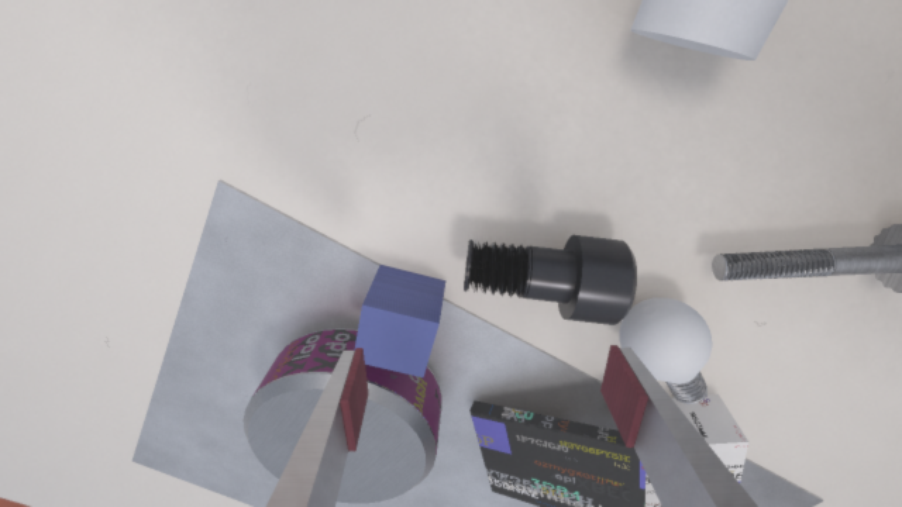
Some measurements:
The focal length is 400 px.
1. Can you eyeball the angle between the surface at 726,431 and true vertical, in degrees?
0
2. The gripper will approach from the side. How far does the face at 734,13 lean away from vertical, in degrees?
88
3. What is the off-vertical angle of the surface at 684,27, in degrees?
56
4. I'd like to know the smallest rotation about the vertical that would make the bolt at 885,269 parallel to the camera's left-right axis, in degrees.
6
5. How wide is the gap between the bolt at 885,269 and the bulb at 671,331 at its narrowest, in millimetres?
14
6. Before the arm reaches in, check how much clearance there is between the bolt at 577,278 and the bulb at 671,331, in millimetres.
9
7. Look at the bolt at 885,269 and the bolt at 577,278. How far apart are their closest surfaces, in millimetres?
33
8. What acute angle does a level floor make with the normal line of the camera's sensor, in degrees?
60
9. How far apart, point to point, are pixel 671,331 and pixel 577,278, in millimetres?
41
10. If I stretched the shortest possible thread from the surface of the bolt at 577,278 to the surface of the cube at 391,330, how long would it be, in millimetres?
11
